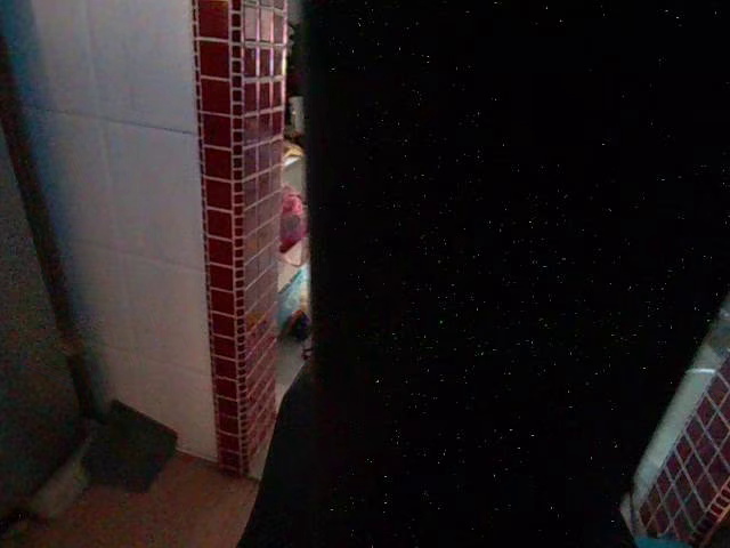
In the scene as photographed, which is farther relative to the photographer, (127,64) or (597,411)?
(127,64)

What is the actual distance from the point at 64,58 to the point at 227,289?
415 millimetres

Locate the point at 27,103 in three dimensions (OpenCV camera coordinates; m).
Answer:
(-0.527, -0.259, 0.730)

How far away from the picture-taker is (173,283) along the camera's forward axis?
31.58 inches

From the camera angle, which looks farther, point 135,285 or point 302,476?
point 135,285

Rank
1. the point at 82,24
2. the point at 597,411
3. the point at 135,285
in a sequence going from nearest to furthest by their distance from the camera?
the point at 597,411, the point at 82,24, the point at 135,285

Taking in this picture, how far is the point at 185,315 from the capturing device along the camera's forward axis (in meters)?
0.823

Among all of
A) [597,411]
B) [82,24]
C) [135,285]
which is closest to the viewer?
[597,411]

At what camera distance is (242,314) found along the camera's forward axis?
78.9 centimetres

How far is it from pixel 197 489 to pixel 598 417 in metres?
0.997

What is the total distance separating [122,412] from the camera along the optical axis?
92.8cm

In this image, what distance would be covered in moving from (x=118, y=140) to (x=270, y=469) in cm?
78.2

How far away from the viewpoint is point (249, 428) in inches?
36.18

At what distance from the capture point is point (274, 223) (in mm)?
842

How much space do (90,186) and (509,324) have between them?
34.09 inches

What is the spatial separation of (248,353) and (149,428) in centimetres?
29.1

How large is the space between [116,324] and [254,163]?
42.4 centimetres

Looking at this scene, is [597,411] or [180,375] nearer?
[597,411]

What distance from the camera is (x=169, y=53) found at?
641 millimetres

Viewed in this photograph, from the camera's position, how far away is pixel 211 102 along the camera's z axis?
0.648 meters

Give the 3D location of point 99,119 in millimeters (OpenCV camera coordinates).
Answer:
(-406, -229, 713)

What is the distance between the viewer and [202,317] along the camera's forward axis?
2.675 ft

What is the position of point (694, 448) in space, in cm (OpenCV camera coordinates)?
(56.4, 30.7, 79.1)
